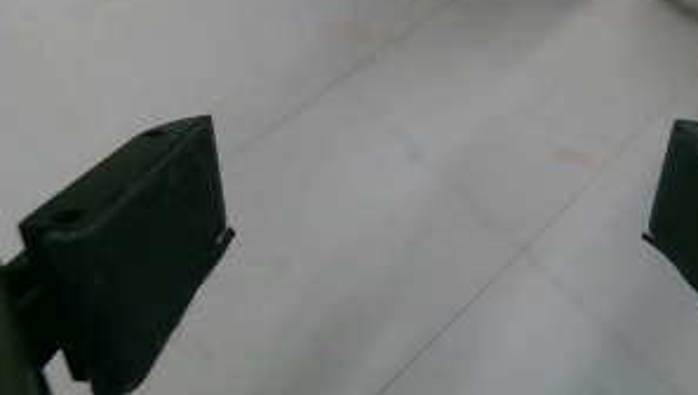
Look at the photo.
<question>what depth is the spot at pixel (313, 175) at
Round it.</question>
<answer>0.18 m.</answer>
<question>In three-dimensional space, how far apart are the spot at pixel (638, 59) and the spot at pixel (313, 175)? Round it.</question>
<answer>0.14 m.</answer>
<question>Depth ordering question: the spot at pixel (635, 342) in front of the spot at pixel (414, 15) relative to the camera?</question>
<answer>Yes.</answer>
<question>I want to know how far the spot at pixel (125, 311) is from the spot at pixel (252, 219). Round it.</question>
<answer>0.10 m.</answer>
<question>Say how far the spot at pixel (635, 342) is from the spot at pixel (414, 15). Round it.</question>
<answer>0.15 m.</answer>
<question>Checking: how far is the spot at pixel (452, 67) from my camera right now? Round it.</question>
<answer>0.20 m.</answer>
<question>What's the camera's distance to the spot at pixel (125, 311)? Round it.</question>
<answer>0.07 m.</answer>
